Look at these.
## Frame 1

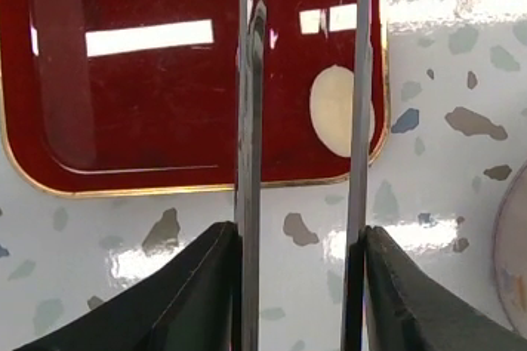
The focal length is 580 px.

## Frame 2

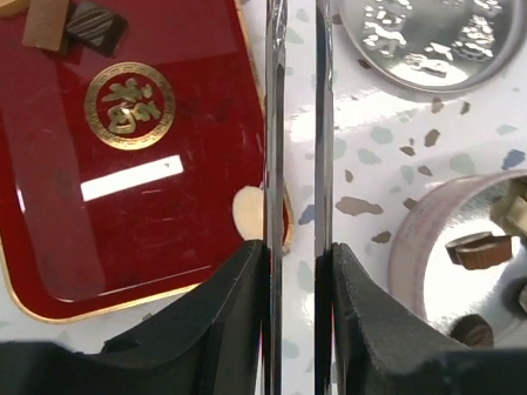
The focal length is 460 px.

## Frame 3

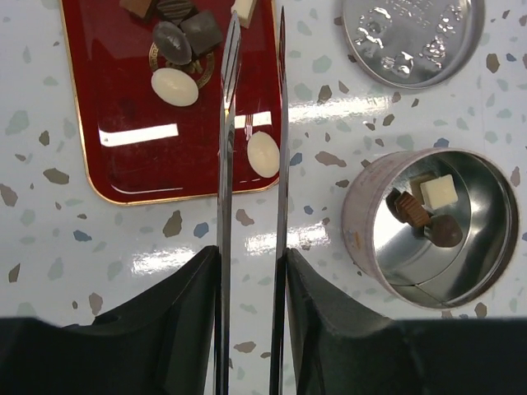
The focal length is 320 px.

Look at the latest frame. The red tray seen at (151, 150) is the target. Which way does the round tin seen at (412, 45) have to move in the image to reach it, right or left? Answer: left
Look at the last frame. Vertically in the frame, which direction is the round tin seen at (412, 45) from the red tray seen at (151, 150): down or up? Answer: up
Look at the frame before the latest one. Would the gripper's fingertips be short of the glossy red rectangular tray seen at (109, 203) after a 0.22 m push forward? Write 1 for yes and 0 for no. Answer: 0
